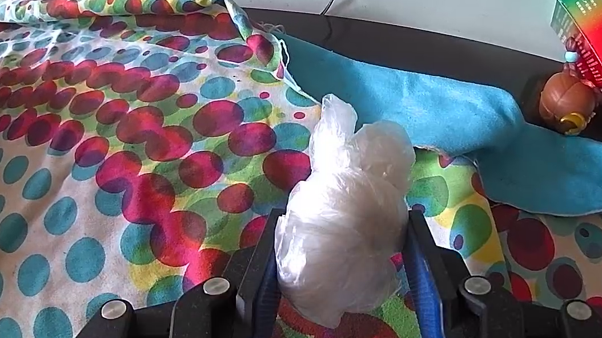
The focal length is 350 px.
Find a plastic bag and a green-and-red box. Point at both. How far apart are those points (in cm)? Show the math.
Plastic bag: at (338, 235), depth: about 8.9 cm
Green-and-red box: at (586, 24), depth: about 19.0 cm
Offset in the image plane: about 19.3 cm
Depth offset = 19.0 - 8.9 = 10.1 cm
Distance = sqrt(offset in the image plane^2 + depth offset^2) = sqrt(19.3^2 + 10.1^2) = 21.8 cm
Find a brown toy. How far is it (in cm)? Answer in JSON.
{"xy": [567, 101], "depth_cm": 20.1}
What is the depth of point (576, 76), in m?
0.224
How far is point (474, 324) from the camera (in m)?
0.066
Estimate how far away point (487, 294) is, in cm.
7.0
